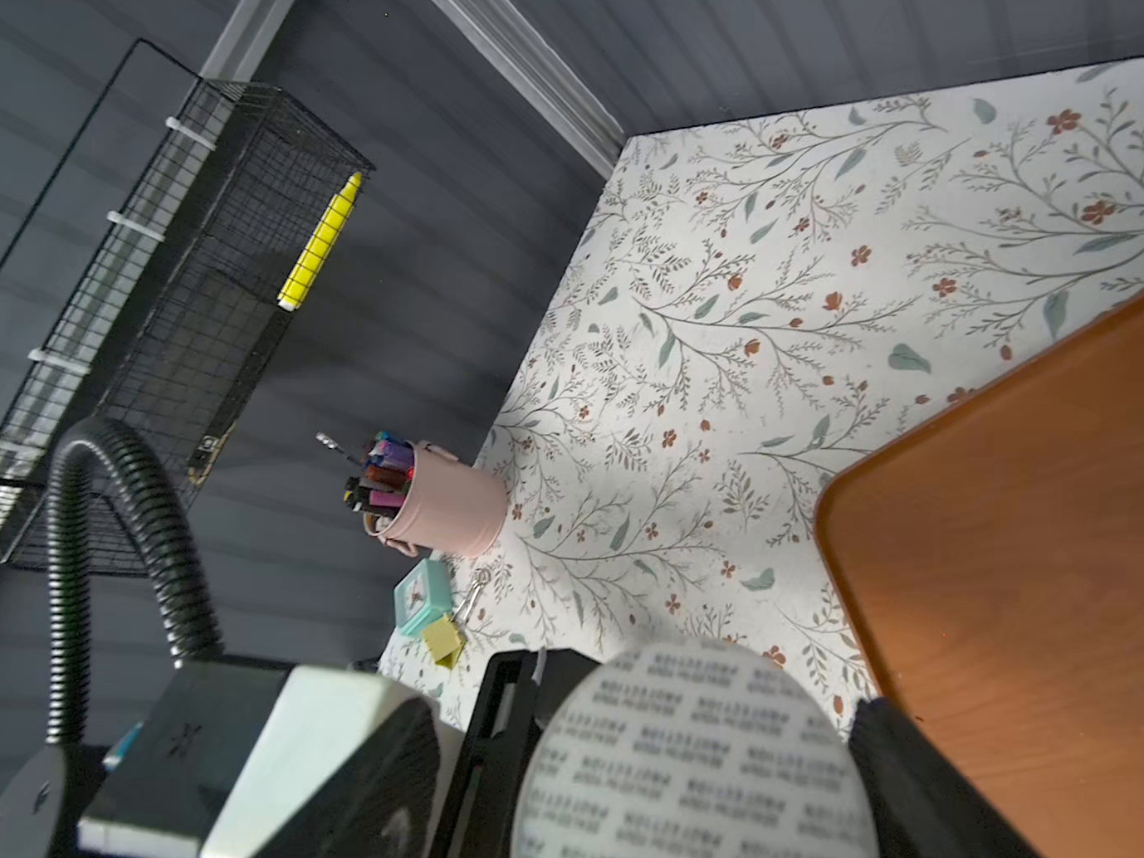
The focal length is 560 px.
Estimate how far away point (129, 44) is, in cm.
45.9
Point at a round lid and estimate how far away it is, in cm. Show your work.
Position in the image: (697, 770)
Opposite edges: (525, 778), (859, 778)
Apparent span = 859 - 525 = 334 px
Real span: about 4.5 cm
Depth = focal length * real span / apparent span = 560 * 4.5 / 334 = 7.5 cm
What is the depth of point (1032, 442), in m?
0.316
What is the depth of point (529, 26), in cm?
64.6
